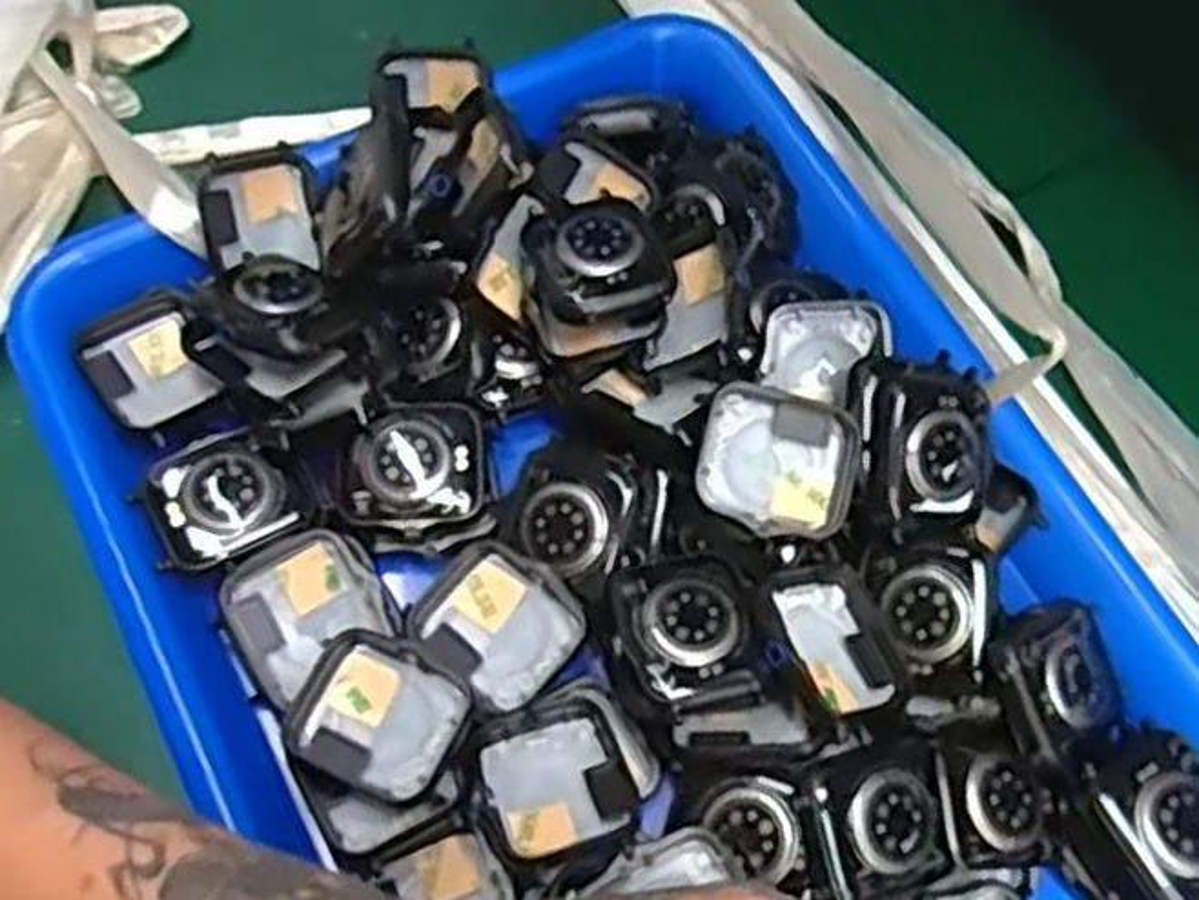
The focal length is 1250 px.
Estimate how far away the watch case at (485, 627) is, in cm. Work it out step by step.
Opposite edges: (444, 570), (555, 675)
True size: about 4.1 cm
Size in pixels = sqrt((555 - 444)^2 + (675 - 570)^2) = 153 px
Depth = focal length * true size / size in pixels = 1250 * 4.1 / 153 = 33.5 cm
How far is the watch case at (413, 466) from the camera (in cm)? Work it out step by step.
Opposite edges: (340, 466), (486, 466)
True size: about 4.1 cm
Size in pixels = 486 - 340 = 146 px
Depth = focal length * true size / size in pixels = 1250 * 4.1 / 146 = 35.1 cm
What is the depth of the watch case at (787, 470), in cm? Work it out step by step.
Opposite edges: (701, 445), (854, 484)
True size: about 4.3 cm
Size in pixels = sqrt((854 - 701)^2 + (484 - 445)^2) = 158 px
Depth = focal length * true size / size in pixels = 1250 * 4.3 / 158 = 34.0 cm
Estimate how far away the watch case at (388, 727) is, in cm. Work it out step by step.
Opposite edges: (311, 676), (448, 755)
True size: about 4.1 cm
Size in pixels = sqrt((448 - 311)^2 + (755 - 676)^2) = 158 px
Depth = focal length * true size / size in pixels = 1250 * 4.1 / 158 = 32.4 cm
